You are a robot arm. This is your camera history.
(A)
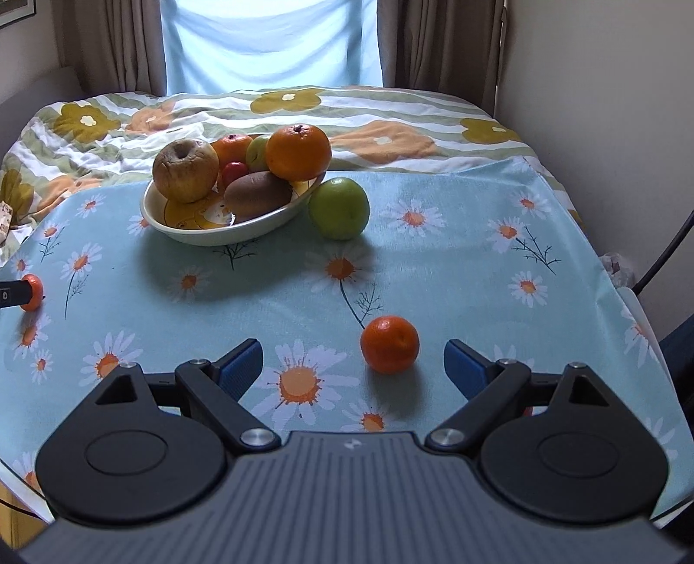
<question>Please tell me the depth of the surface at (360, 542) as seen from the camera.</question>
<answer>3.3 cm.</answer>
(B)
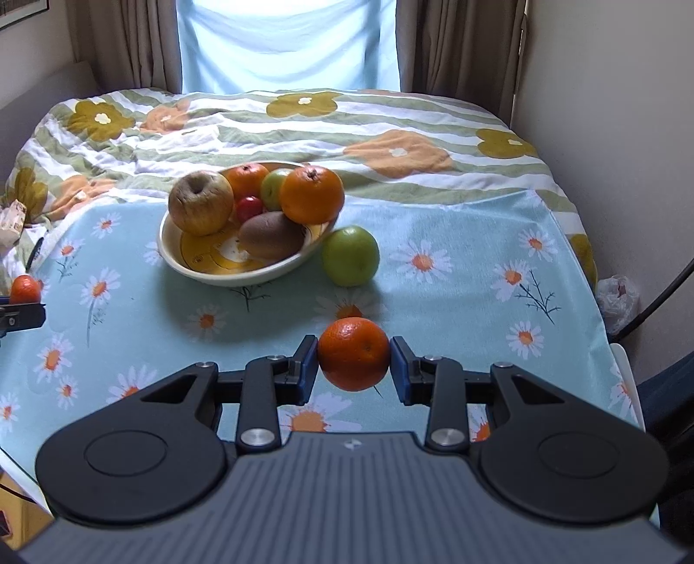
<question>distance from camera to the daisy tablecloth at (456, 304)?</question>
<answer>28.8 cm.</answer>
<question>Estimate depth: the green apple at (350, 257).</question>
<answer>27.4 cm.</answer>
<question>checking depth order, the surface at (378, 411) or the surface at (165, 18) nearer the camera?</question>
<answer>The surface at (378, 411).</answer>
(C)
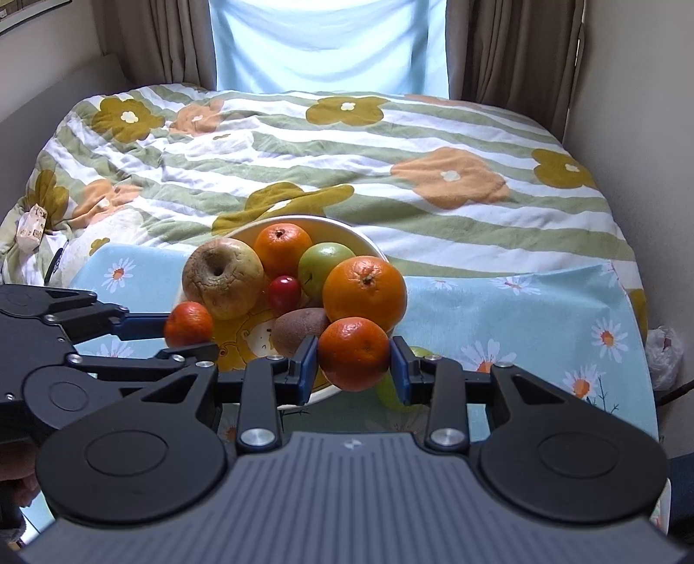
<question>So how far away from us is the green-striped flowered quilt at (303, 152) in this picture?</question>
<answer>84.9 cm.</answer>
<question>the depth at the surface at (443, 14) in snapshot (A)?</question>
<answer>105.3 cm.</answer>
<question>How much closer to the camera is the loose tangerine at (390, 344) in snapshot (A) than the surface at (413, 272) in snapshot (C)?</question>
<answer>37.3 cm.</answer>
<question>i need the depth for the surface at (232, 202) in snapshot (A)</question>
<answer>28.3 cm.</answer>
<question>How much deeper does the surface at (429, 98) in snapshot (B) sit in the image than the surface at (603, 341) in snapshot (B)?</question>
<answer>93.1 cm.</answer>
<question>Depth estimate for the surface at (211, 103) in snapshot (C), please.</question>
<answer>110.5 cm.</answer>
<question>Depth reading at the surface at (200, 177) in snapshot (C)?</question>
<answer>80.2 cm.</answer>
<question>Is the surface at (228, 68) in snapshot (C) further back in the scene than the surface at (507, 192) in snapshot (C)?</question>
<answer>Yes.</answer>
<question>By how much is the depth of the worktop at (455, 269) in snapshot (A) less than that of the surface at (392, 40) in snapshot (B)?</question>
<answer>99.7 cm.</answer>
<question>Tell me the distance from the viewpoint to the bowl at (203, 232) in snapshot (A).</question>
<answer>23.9 cm.</answer>
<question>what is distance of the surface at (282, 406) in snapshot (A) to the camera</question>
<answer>18.2 cm.</answer>
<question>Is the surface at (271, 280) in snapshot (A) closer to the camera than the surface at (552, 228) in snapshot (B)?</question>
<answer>Yes.</answer>
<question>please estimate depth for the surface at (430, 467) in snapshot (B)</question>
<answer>4.9 cm.</answer>
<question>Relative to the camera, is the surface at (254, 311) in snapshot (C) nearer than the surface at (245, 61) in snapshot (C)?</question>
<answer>Yes.</answer>
